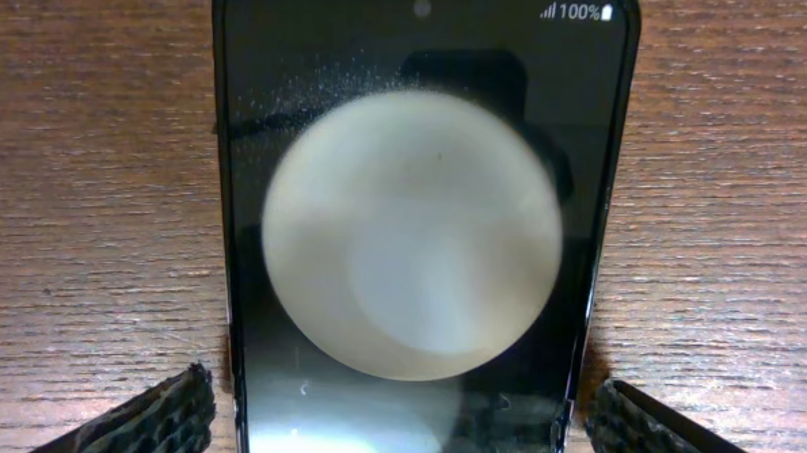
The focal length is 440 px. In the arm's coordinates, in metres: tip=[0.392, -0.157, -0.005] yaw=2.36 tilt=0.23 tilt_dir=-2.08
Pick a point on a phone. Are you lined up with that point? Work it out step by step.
Phone: pixel (342, 426)
Going straight down, the gripper lands at: (405, 399)
Error right in the picture ≈ -0.013 m
Error up in the picture ≈ -0.008 m
Picture right, in the arm's axes = (cos(yaw), sin(yaw)) = (cos(2.36), sin(2.36)) = (-0.710, 0.704)
Picture up, in the arm's axes = (-sin(yaw), cos(yaw)) = (-0.704, -0.710)
Move = error right * picture right + error up * picture up = -0.013 * (-0.710, 0.704) + (-0.008) * (-0.704, -0.710) = (0.015, -0.003) m
New position = tip + move = (0.392, -0.157) + (0.015, -0.003) = (0.407, -0.160) m
Length of the move = sqrt(0.015^2 + (-0.003)^2) = 0.015 m
Lined up (within 0.02 m)? 0.015 < 0.02, so yes
